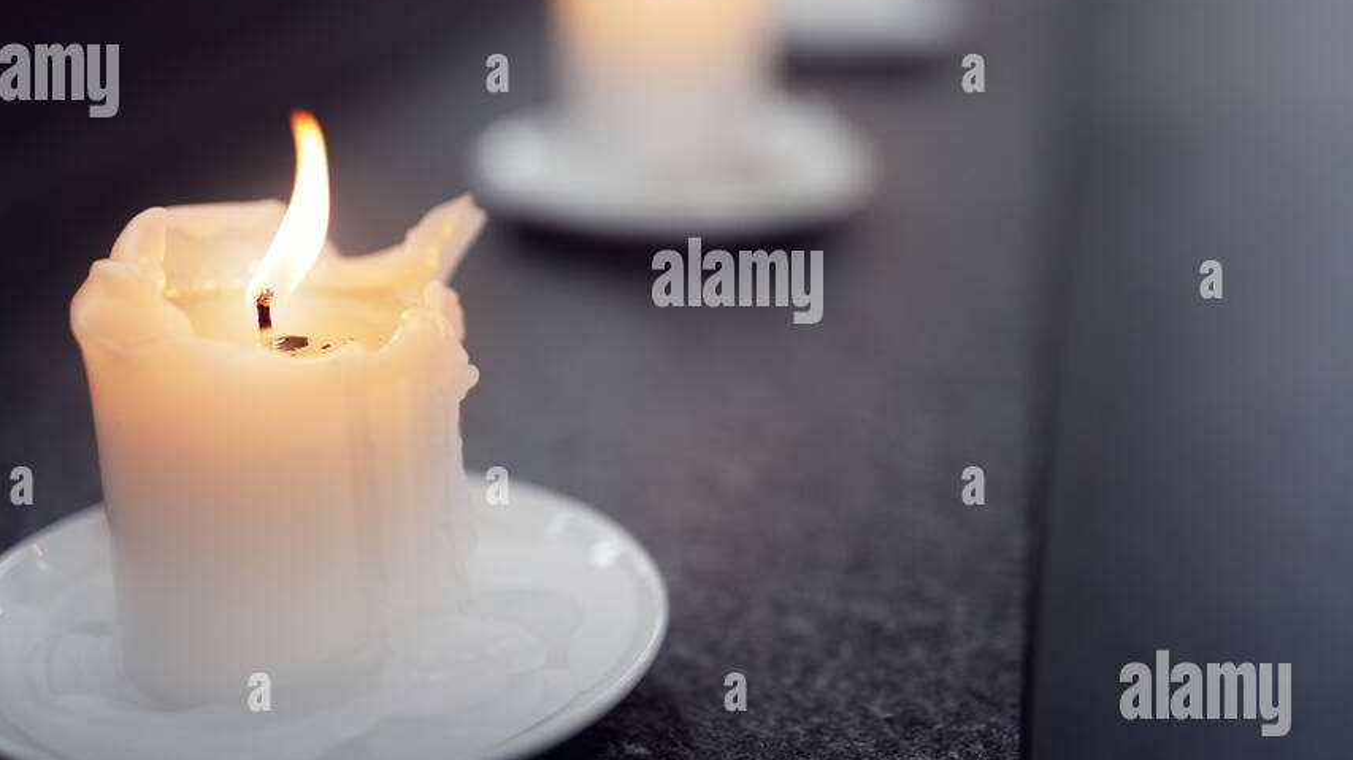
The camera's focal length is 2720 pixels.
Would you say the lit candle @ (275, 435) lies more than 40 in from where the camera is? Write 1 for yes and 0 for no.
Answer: 0
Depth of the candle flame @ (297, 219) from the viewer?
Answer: 19.8 in
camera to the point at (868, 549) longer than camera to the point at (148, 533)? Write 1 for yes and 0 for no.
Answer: 1
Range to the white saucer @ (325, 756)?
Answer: 18.7 in
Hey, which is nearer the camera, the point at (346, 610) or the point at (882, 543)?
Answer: The point at (346, 610)
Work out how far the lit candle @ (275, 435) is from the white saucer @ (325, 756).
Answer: 2.2 in
